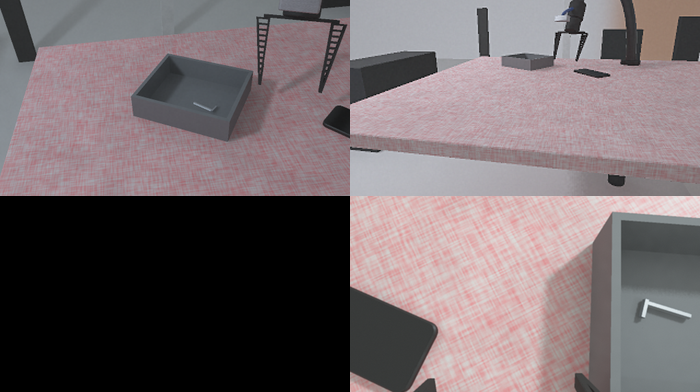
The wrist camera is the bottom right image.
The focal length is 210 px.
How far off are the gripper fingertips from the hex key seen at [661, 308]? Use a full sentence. The separation between the fingertips and the hex key seen at [661, 308] measures 15.9 cm.
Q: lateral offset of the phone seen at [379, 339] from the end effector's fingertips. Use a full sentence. Lining my fingers up with the phone seen at [379, 339] takes a sideways move of 11.7 cm left.
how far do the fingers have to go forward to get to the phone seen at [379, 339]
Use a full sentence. Looking down the gripper's axis, the fingertips are behind the phone seen at [379, 339] by 4.3 cm.
